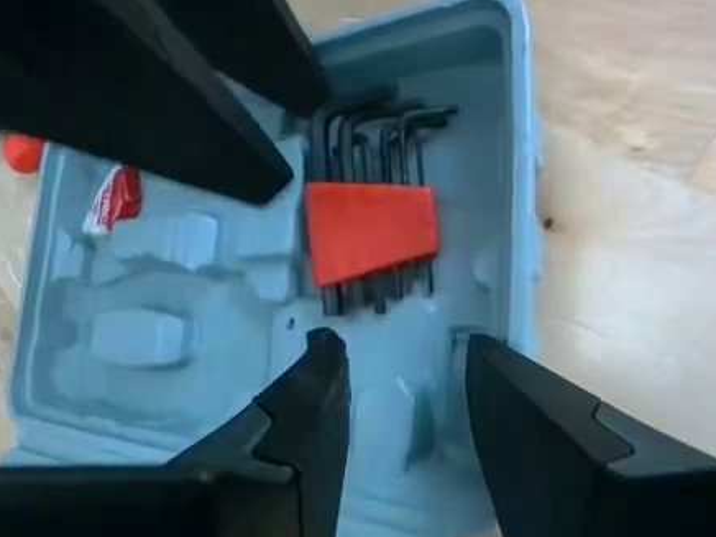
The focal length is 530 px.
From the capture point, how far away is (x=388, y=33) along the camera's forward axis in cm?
13.9

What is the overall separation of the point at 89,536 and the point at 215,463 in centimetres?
2.4

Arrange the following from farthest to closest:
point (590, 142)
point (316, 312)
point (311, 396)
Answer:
point (316, 312), point (590, 142), point (311, 396)

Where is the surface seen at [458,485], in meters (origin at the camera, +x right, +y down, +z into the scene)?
(0.024, 0.051, 0.124)

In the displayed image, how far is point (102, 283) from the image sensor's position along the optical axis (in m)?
0.21

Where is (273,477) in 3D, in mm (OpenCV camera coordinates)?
(-9, 21, 54)

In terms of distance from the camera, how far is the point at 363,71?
0.15 metres

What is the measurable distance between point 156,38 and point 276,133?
7.6 cm

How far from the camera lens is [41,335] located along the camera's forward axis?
21.1cm

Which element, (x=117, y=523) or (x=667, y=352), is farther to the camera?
(x=667, y=352)

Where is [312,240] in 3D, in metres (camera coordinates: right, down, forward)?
(-0.012, -0.008, 0.147)

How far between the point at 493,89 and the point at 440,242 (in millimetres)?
42

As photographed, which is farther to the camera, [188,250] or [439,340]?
[188,250]

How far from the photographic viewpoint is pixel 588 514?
0.197 feet

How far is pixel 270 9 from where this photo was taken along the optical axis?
14.3cm

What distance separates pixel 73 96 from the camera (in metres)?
0.10

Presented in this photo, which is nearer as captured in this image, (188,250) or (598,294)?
(598,294)

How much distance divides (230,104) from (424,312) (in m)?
0.07

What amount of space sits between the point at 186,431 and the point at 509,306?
0.12 metres

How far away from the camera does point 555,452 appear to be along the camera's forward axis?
67mm

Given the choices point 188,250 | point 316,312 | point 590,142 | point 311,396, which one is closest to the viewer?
point 311,396

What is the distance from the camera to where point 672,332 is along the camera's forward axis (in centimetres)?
11.3

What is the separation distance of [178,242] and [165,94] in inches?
3.51
